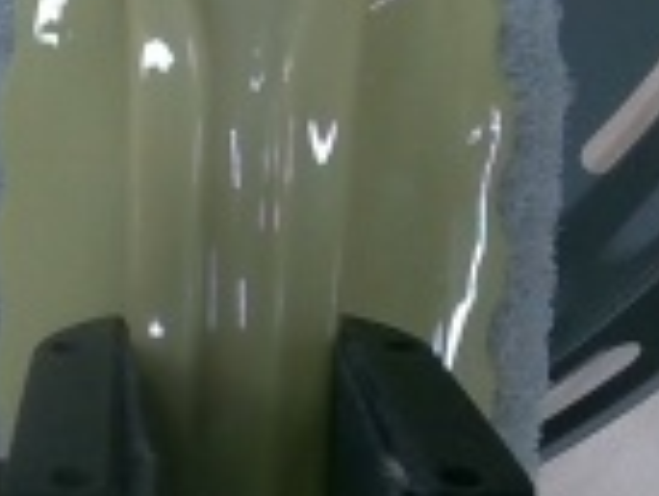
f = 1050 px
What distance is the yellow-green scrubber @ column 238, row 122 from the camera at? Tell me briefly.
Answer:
The camera is 3.8 in from the yellow-green scrubber @ column 238, row 122.
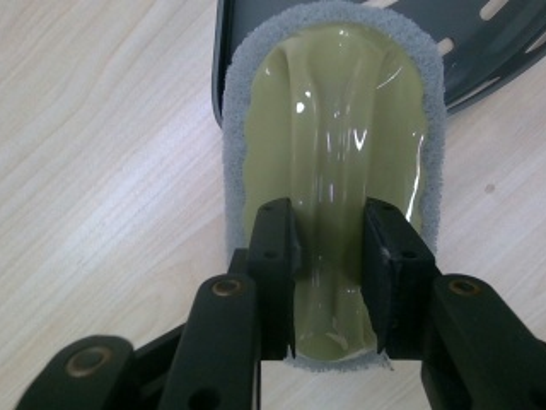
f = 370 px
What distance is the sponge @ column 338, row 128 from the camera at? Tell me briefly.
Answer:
The camera is 3.7 in from the sponge @ column 338, row 128.
